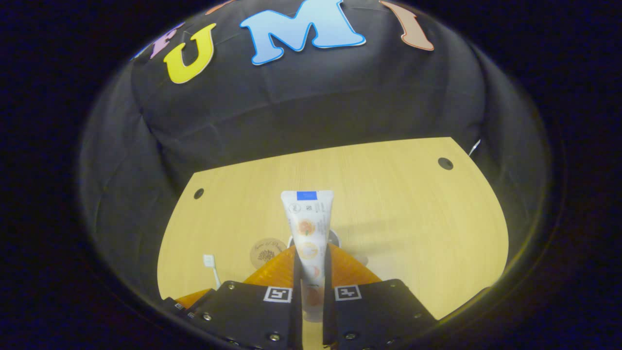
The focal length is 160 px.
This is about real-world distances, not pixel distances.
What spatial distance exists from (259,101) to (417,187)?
555mm

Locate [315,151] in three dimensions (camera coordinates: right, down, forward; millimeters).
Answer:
(27, -144, 515)

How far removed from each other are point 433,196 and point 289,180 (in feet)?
1.283

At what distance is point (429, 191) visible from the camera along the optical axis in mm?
317

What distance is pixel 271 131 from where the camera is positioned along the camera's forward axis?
53.4cm

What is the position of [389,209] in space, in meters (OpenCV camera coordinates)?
(0.183, 0.049, 0.320)

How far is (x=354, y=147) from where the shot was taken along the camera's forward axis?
1.633 feet

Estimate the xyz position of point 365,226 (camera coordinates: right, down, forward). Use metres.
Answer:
(0.122, 0.084, 0.308)

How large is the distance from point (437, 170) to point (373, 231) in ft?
0.975

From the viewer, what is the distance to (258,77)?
0.368 metres

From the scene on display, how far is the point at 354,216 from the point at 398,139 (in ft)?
1.365

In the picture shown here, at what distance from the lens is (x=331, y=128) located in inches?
19.91

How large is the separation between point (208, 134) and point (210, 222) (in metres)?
0.414

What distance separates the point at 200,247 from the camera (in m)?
0.333

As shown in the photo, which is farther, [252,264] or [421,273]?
[252,264]

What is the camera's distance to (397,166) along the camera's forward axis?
1.314 feet

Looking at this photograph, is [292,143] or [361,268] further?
[292,143]

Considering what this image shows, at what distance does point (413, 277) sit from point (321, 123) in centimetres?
54.5

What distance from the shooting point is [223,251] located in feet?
1.053

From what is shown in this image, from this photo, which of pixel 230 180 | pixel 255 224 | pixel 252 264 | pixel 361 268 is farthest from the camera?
pixel 230 180

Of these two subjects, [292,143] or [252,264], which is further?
[292,143]

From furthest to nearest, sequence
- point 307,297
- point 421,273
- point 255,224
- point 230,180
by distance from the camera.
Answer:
point 230,180, point 255,224, point 421,273, point 307,297

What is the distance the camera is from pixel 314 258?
0.396ft
